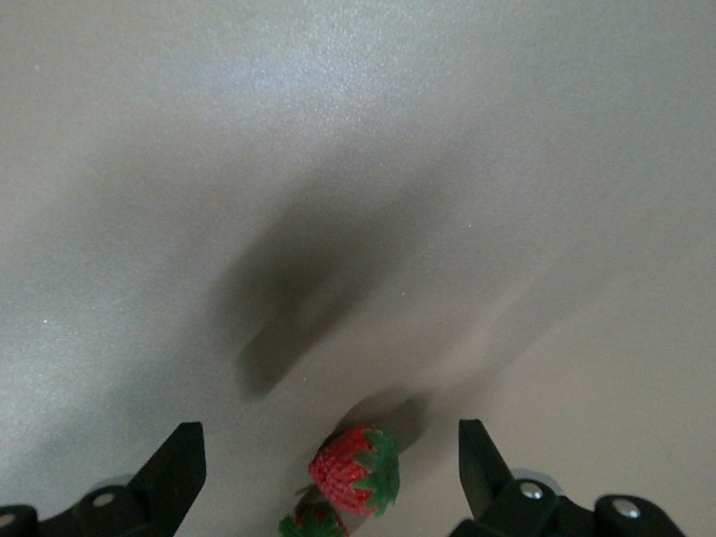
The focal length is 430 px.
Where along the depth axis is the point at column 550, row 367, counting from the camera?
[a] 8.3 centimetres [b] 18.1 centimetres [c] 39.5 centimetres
b
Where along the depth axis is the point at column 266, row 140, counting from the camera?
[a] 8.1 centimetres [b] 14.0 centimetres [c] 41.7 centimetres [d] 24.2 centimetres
b
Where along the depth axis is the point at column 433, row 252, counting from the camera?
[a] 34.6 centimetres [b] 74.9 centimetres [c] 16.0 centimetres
c
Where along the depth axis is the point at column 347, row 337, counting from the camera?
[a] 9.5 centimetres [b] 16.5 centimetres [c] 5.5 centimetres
b
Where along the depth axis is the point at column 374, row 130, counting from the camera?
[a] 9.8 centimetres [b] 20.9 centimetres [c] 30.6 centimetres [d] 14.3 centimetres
d
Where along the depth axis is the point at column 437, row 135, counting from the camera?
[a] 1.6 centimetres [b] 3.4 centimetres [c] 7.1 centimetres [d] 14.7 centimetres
d
